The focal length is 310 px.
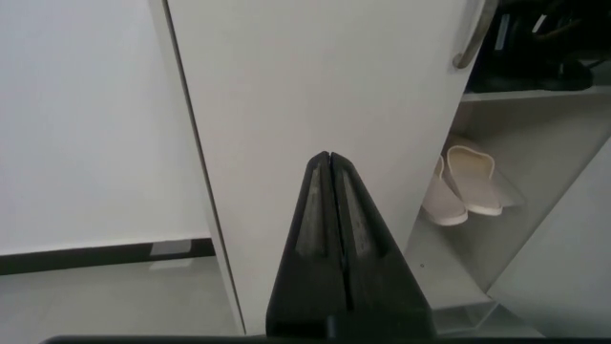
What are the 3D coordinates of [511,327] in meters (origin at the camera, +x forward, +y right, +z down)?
(0.697, 0.468, 0.348)

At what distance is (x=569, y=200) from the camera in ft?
1.47

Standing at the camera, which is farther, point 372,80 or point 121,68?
point 121,68

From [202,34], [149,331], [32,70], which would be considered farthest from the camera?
[149,331]

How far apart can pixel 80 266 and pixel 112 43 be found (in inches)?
23.06

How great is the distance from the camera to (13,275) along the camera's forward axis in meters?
0.76

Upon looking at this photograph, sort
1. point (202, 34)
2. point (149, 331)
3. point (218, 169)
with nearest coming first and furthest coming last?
point (202, 34), point (218, 169), point (149, 331)

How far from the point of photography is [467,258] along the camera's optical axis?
2.159 ft

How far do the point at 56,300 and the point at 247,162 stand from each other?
0.71 meters

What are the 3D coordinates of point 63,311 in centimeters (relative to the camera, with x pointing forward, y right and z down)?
(70.0, -55.5, 31.3)

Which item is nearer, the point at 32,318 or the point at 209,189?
the point at 209,189

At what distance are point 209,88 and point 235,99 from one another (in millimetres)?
25

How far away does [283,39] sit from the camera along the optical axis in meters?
0.27

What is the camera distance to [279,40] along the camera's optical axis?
267 mm

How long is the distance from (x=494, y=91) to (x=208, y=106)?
331 millimetres

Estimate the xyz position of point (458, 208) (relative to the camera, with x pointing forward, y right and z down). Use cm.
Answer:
(49.3, 24.4, 5.4)

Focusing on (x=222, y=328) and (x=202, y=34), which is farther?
(x=222, y=328)

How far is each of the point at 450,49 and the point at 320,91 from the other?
128 millimetres

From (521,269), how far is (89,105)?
812 millimetres

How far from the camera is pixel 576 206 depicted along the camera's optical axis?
17.47 inches

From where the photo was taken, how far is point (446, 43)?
0.943 ft

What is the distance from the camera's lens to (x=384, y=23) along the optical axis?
0.886 feet

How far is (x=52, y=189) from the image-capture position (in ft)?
2.09
